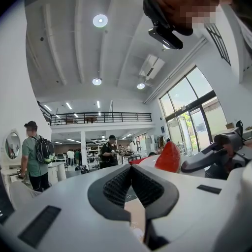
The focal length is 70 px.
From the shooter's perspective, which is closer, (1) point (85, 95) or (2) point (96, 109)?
(1) point (85, 95)

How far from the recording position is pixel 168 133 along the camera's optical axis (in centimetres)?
474.8

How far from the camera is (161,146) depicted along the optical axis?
467.7cm

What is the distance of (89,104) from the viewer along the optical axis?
6.72 meters

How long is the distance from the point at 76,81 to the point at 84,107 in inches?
107.73

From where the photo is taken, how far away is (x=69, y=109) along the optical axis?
6.70m

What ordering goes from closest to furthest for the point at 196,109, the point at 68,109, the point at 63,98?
the point at 196,109
the point at 63,98
the point at 68,109

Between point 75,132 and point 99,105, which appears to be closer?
point 75,132

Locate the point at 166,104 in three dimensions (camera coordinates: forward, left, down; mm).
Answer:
(5007, -2969, -1654)

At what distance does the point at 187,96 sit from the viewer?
11.074 ft

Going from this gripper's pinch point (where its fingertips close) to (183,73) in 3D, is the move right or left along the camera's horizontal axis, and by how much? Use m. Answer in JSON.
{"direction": "right", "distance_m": 3.303}

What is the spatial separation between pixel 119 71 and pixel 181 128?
5685 mm

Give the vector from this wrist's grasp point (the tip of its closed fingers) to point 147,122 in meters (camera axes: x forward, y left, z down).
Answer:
(5.589, -1.704, -0.311)

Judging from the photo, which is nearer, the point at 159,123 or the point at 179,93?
the point at 179,93

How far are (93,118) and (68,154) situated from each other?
4.61 m

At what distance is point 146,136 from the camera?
7054 mm

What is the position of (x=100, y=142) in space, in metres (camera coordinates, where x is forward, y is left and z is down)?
(4.422, 1.561, 0.978)

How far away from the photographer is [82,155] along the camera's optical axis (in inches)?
147.15

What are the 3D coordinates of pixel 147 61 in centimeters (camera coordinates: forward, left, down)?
(345.5, -118.7, -375.0)

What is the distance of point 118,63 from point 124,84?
1846 mm

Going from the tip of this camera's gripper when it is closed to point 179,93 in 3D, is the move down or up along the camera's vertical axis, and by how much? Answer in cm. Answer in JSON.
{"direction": "up", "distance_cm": 217.7}

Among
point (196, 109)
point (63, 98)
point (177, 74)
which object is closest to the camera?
point (196, 109)

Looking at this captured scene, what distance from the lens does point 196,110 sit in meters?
2.98

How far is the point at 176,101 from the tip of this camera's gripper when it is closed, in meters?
5.45

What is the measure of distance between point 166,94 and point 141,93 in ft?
8.18

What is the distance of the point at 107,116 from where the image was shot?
557.2 centimetres

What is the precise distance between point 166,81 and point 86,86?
5.97 m
